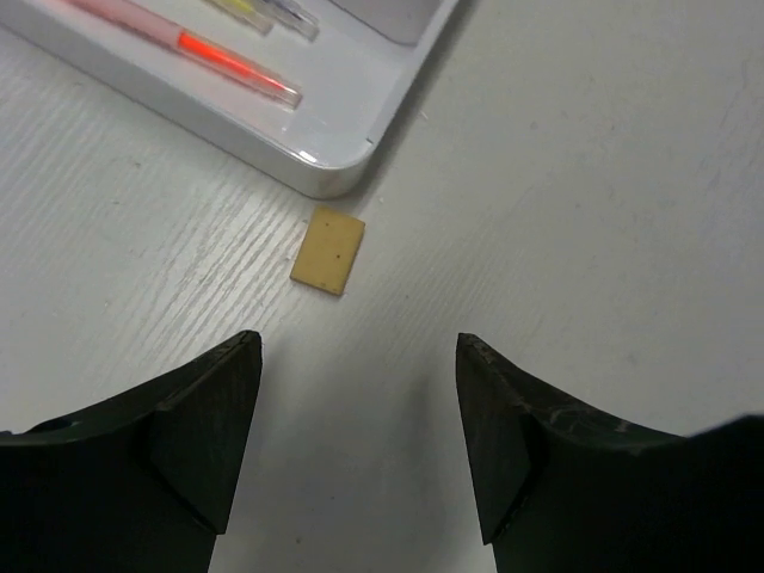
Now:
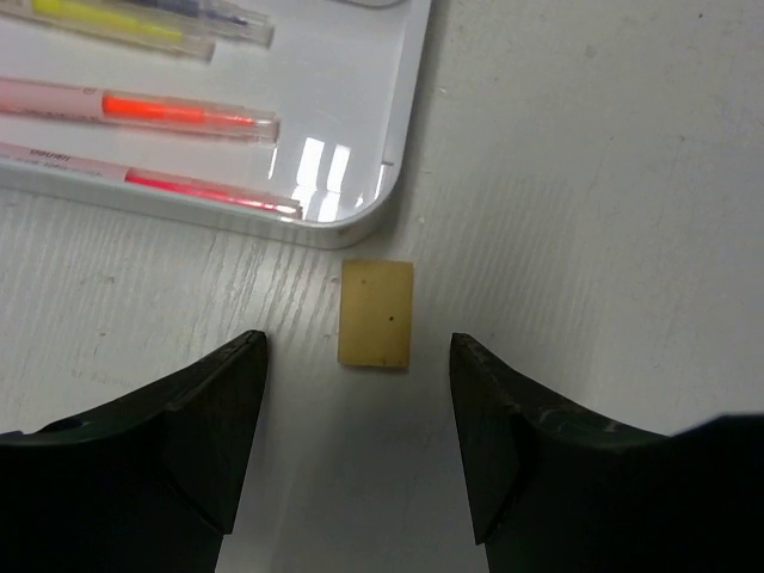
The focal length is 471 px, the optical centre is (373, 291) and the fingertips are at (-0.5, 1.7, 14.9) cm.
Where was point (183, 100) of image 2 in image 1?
[238, 55]
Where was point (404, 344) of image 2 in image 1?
[342, 278]
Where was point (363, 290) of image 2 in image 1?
[324, 230]
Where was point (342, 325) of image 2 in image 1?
[300, 254]
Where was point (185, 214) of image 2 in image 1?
[213, 133]
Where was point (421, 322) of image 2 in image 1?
[360, 268]
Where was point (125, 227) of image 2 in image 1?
[162, 130]
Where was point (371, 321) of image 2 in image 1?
[323, 254]
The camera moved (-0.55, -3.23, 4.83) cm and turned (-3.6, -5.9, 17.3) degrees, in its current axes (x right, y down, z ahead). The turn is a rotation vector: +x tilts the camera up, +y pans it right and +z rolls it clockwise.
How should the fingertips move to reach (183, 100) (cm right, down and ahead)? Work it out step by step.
Same point in image 1: (238, 55)
Lens distortion: small
With the camera's turn undone = (238, 55) rotated by (3.6, 5.9, -17.3) degrees = (217, 70)
Shift in x = 217 - 183 = 34 px
Pixels from centre = 217 - 373 = -156 px
Depth = (focal length * move right - pixels from centre * move ahead) / shift = (471 * (-0.55) - (-156) * 4.83) / 34 = (-259.05 - (-753.48)) / 34 = 494.43 / 34 = 14.5 cm
Right of the camera = (x - centre x) * depth / focal length = (183 - 373) * 14.5 / 471 = -5.8 cm
Down from the camera = (y - centre y) * depth / focal length = (100 - 291) * 14.5 / 471 = -5.9 cm
Offset = (right, down, depth) - fingertips = (-5.8, -5.9, 14.5) - (-0.5, 1.7, 14.9) = (-5.3, -7.6, -0.4) cm
Is that point where the fingertips would close? no
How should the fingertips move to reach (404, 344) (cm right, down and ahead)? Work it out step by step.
Same point in image 1: (342, 278)
Lens distortion: small
With the camera's turn undone = (342, 278) rotated by (3.6, 5.9, -17.3) degrees = (383, 251)
Shift in y = 251 - 344 = -93 px
Pixels from centre = 251 - 291 = -40 px
Depth = (focal length * move down - pixels from centre * move ahead) / shift = (471 * (-3.23) - (-40) * 4.83) / (-93) = (-1521.33 - (-193.2)) / (-93) = -1328.13 / (-93) = 14.3 cm
Right of the camera = (x - centre x) * depth / focal length = (404 - 373) * 14.3 / 471 = 0.9 cm
Down from the camera = (y - centre y) * depth / focal length = (344 - 291) * 14.3 / 471 = 1.6 cm
Offset = (right, down, depth) - fingertips = (0.9, 1.6, 14.3) - (-0.5, 1.7, 14.9) = (1.4, -0.1, -0.6) cm
Is that point where the fingertips would close? yes
